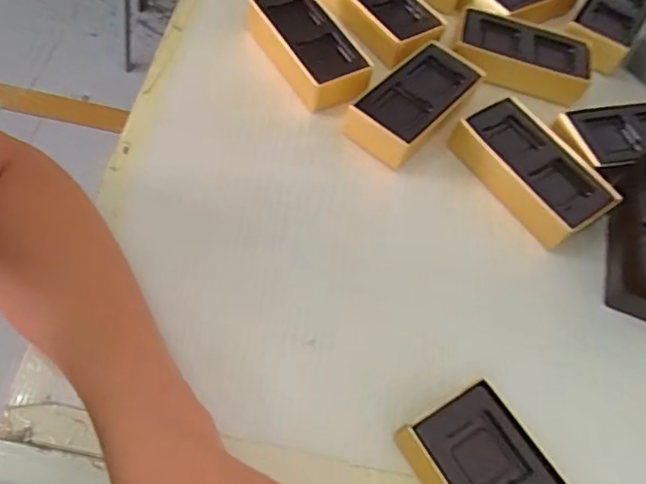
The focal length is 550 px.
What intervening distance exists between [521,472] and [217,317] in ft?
0.622

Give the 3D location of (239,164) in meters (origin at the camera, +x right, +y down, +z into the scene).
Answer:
(-0.063, -0.059, 0.409)

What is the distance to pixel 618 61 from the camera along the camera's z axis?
1.736 ft

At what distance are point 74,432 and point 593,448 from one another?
301 millimetres

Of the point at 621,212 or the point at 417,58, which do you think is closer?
the point at 621,212

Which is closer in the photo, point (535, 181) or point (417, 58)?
point (535, 181)

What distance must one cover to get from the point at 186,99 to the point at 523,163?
0.267 meters

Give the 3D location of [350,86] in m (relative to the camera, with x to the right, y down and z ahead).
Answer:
(0.021, -0.125, 0.441)

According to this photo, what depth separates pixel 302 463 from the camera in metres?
0.311

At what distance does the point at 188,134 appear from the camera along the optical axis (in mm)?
416

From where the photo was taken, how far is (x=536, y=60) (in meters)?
0.503

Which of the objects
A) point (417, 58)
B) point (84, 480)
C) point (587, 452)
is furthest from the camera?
point (417, 58)

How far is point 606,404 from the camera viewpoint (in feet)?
1.212

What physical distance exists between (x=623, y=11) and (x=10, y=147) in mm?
588

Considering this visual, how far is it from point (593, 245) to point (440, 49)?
0.645ft

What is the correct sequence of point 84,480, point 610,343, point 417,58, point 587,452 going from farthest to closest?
point 417,58 → point 610,343 → point 587,452 → point 84,480

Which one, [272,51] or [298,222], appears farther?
[272,51]

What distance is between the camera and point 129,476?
0.743ft

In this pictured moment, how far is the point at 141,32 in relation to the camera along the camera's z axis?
1.627 metres

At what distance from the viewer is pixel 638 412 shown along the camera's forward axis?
36.9cm

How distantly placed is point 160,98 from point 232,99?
5.8cm

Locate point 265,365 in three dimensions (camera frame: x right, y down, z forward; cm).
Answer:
(-3.6, 7.5, 34.0)

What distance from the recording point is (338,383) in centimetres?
34.3
